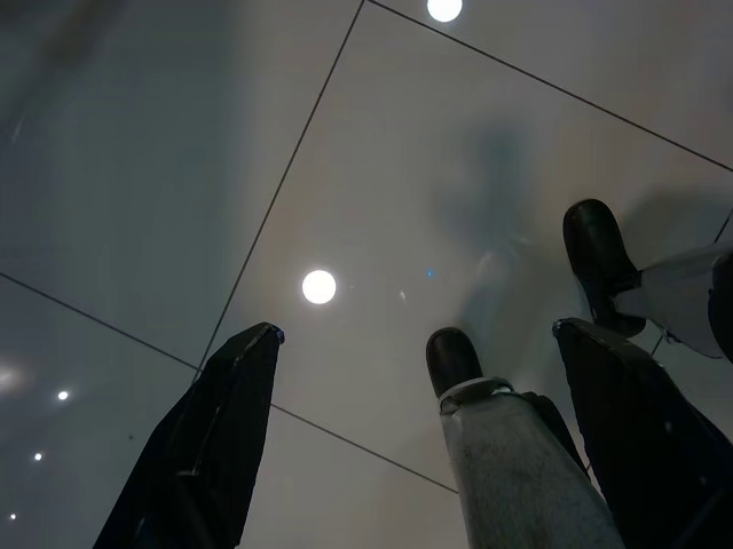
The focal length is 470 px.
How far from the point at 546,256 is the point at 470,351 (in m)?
0.176

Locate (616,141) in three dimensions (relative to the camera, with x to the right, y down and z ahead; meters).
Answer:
(0.344, -0.183, 0.647)

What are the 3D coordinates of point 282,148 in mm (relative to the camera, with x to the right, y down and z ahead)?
(-130, -181, 679)

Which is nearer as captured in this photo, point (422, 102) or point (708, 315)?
point (708, 315)

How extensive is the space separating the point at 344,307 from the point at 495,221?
0.831ft

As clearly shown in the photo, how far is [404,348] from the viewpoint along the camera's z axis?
69.2 centimetres

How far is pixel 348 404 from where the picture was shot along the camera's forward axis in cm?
70.0

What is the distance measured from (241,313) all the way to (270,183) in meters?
0.202

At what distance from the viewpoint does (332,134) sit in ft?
2.205

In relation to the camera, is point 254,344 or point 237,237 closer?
point 254,344

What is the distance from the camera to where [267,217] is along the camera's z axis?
0.693 metres

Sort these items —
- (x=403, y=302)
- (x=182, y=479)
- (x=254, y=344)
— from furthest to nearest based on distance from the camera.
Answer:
(x=403, y=302) > (x=254, y=344) > (x=182, y=479)

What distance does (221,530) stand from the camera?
0.073m

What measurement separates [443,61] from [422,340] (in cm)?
40.1

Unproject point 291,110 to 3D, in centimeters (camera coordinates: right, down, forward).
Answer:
(-11.5, -23.4, 67.2)

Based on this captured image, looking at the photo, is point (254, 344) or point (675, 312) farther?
point (675, 312)

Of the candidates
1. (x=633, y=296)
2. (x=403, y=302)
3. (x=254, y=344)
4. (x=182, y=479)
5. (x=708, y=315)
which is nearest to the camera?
(x=182, y=479)

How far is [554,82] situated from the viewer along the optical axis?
64.3 centimetres

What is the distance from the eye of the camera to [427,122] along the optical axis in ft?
2.166

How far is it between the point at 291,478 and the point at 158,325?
1.023 feet

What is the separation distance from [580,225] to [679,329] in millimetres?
268

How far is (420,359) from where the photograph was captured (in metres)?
0.695

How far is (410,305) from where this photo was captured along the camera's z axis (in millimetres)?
687
